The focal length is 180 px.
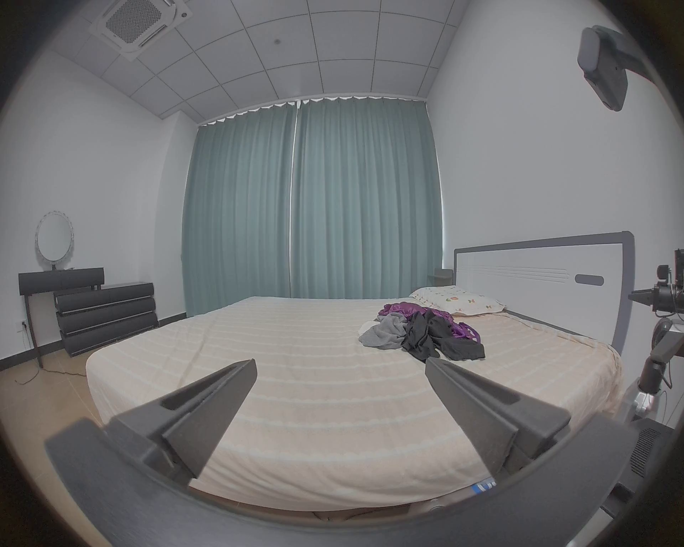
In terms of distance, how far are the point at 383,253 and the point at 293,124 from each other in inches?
76.68

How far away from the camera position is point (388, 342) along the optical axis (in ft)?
2.121

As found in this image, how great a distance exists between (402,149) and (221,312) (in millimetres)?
2402

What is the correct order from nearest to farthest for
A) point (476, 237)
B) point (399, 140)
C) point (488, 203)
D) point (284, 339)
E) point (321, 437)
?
point (321, 437), point (284, 339), point (488, 203), point (476, 237), point (399, 140)

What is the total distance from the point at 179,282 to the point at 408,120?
3.657 m

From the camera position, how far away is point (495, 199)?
101.9 centimetres

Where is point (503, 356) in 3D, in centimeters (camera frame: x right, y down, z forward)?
(57.0, 29.3, 48.4)

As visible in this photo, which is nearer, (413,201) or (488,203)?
(488,203)

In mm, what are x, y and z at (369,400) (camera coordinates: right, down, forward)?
(69, 307, 389)

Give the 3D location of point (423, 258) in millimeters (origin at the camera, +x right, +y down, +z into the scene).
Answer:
(911, -173, 1936)

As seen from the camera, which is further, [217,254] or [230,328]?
[217,254]

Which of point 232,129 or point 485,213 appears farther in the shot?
point 232,129

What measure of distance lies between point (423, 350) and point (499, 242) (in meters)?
1.012

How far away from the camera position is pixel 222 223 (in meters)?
1.989

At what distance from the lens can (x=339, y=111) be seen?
183.9 cm

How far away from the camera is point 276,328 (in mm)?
858

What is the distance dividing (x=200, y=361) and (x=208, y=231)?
6.940ft

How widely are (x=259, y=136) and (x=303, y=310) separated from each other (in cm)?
224.8

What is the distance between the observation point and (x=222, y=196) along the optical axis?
1.970 m

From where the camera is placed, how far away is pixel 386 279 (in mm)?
1951

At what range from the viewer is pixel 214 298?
2.064 metres

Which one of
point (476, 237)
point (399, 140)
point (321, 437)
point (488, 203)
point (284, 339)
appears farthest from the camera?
point (399, 140)

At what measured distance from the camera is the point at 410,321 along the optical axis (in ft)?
2.321
